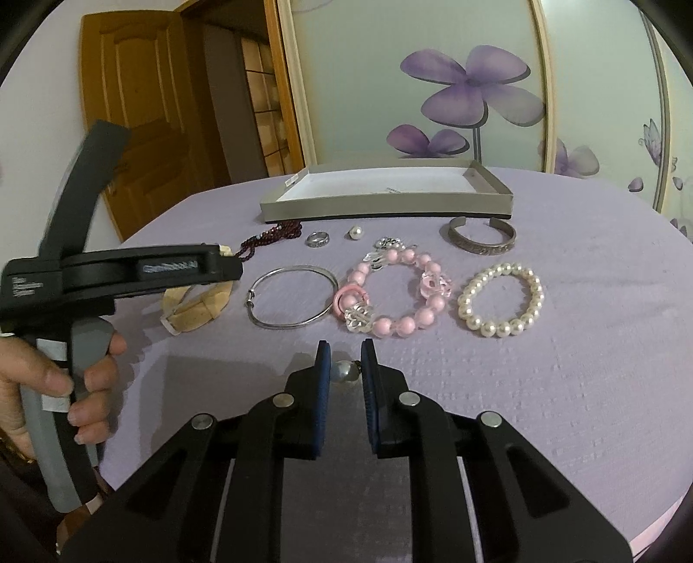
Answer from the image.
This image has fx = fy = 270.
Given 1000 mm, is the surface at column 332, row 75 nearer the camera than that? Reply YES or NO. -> YES
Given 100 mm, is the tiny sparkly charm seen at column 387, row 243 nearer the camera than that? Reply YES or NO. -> NO
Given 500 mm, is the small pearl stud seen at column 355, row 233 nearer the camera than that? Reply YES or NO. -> YES
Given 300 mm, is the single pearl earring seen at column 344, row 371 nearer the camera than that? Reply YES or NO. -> YES
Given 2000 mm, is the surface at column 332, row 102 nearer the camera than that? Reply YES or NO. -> YES
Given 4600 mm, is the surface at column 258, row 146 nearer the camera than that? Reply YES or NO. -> YES
